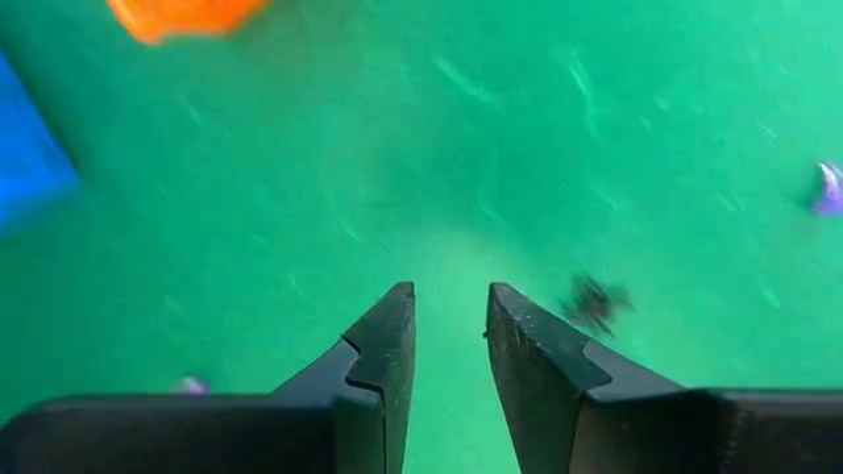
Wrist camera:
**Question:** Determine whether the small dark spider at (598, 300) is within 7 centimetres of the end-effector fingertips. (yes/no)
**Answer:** no

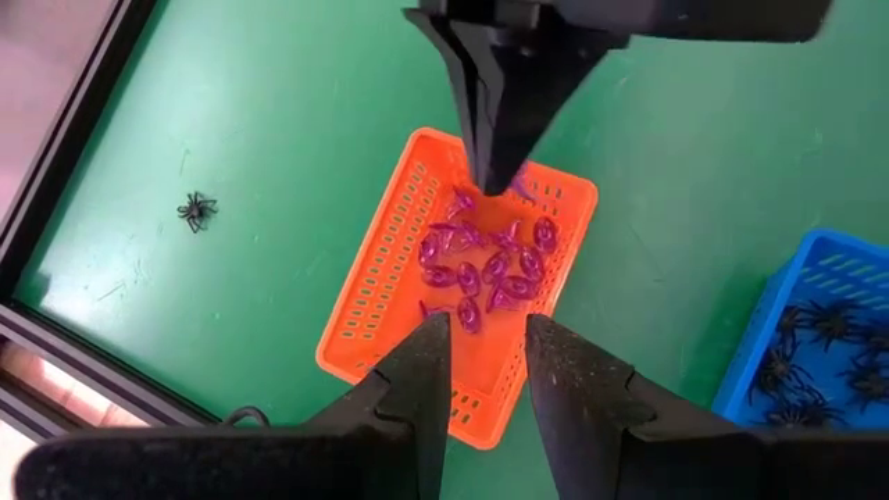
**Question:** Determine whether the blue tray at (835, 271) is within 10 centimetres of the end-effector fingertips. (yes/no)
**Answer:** no

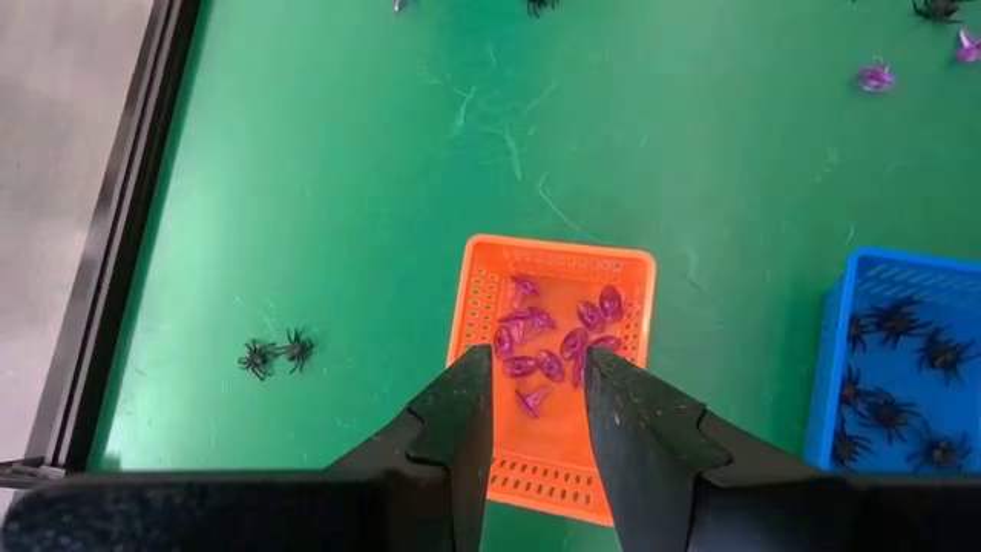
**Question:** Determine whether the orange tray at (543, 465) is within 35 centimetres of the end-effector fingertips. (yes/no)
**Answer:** yes

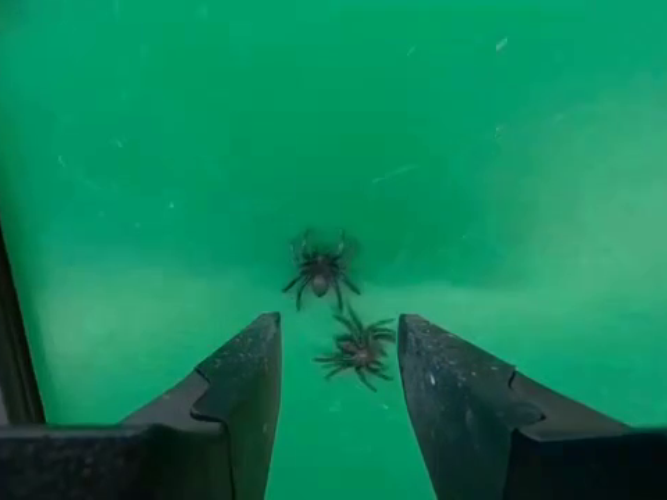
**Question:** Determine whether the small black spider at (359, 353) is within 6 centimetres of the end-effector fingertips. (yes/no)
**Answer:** no

